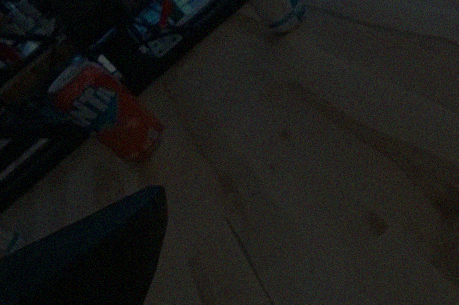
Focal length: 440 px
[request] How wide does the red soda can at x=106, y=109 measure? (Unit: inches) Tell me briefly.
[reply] The red soda can at x=106, y=109 is roughly 2.4 in across.
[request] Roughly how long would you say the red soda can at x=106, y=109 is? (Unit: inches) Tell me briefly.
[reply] The actual length of the red soda can at x=106, y=109 is close to 5.1 in.
